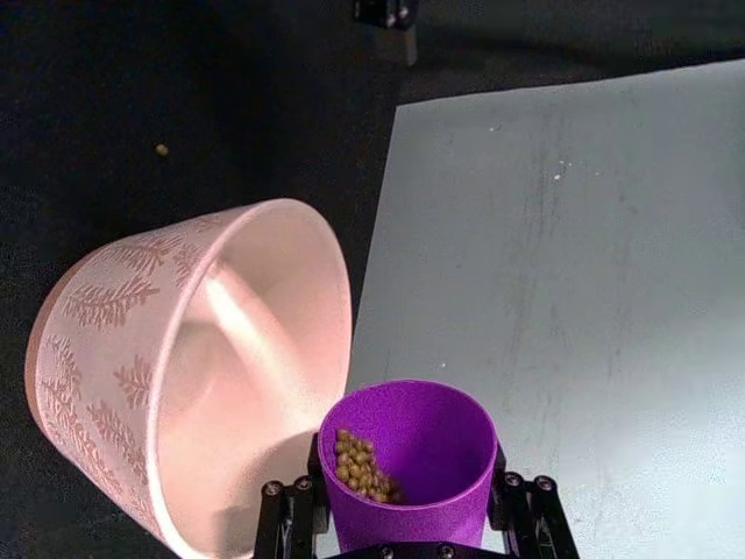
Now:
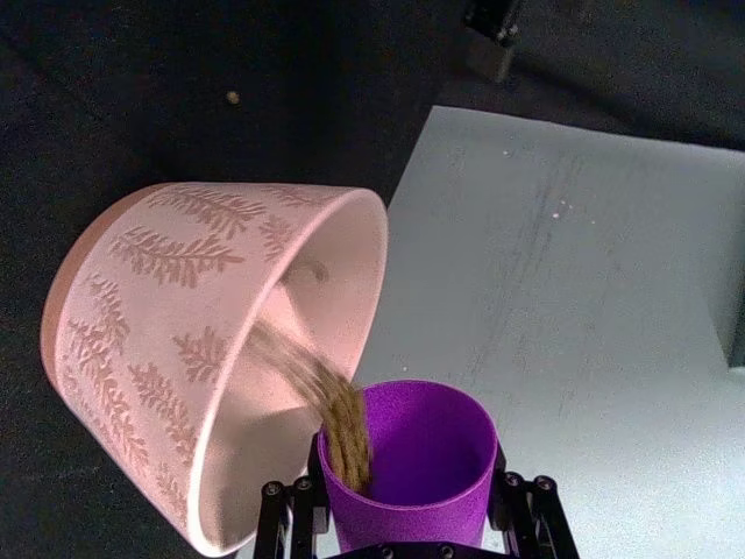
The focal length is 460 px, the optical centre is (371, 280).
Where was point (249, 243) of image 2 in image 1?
[165, 274]
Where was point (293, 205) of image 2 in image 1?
[205, 230]
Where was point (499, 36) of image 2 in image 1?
[390, 22]
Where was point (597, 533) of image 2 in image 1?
[683, 488]
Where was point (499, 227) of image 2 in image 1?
[504, 203]
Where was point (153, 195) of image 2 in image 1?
[98, 254]
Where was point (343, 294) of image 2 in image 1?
[313, 302]
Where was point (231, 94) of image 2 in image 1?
[159, 147]
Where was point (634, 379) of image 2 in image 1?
[681, 320]
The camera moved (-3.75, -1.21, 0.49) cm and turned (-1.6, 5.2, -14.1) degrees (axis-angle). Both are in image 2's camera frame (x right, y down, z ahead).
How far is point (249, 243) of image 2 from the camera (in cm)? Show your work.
Match in image 1: (165, 274)
Lens distortion: small
With the camera's turn undone = (165, 274) rotated by (1.6, -5.2, 14.1) degrees = (122, 203)
Disparity in x = 122 − 249 = -127 px
Pixels from centre = 122 − 371 = -249 px
Depth = (focal length × move right − pixels from centre × move ahead) ÷ disparity = (460 × (-3.75) − (-249) × 0.49) ÷ (-127) = (-1725 − (-122.01)) ÷ (-127) = -1602.99 ÷ (-127) = 12.6 cm
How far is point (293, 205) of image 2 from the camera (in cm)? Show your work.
Match in image 1: (205, 230)
Lens distortion: small
With the camera's turn undone = (205, 230) rotated by (1.6, -5.2, 14.1) degrees = (175, 169)
Disparity in x = 175 − 293 = -118 px
Pixels from centre = 175 − 371 = -196 px
Depth = (focal length × move right − pixels from centre × move ahead) ÷ disparity = (460 × (-3.75) − (-196) × 0.49) ÷ (-118) = (-1725 − (-96.04)) ÷ (-118) = -1628.96 ÷ (-118) = 13.8 cm
